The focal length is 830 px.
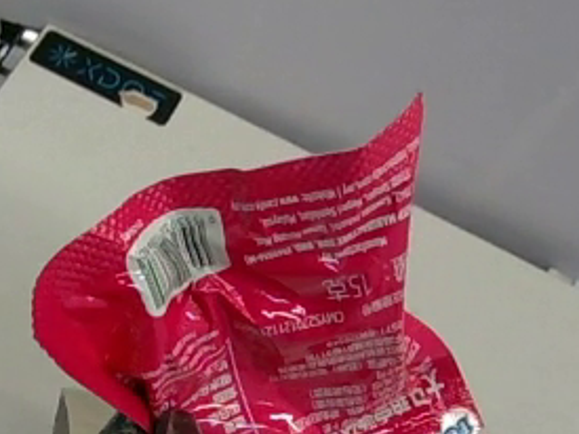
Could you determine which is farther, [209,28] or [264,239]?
[209,28]

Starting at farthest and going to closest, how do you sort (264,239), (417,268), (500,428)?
(417,268)
(500,428)
(264,239)

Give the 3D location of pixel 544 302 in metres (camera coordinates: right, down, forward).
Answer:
(0.182, 0.063, 0.618)

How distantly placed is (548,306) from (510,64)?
7.47 inches

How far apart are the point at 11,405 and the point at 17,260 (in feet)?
0.323

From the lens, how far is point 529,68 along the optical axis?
0.519 meters

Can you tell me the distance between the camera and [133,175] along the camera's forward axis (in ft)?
1.888

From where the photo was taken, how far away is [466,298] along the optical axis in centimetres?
60.1

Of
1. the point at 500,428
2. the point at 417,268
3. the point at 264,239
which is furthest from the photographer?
the point at 417,268

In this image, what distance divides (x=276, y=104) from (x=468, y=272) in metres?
0.183

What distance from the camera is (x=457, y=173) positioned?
23.92 inches

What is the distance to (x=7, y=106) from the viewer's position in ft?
1.890

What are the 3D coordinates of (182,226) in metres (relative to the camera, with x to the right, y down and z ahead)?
(-0.018, 0.002, 0.137)

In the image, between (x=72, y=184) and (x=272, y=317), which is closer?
(x=272, y=317)

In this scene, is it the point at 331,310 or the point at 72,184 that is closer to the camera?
the point at 331,310

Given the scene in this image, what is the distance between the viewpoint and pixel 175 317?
0.458ft

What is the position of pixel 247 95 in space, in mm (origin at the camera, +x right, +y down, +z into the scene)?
(-32, -86, 618)

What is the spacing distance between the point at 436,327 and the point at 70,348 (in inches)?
18.67

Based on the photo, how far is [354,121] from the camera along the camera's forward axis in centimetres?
60.3

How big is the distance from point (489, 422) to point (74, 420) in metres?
0.353

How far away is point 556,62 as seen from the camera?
20.02 inches

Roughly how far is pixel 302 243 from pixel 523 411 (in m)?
0.472

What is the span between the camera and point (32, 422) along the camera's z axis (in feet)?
1.542
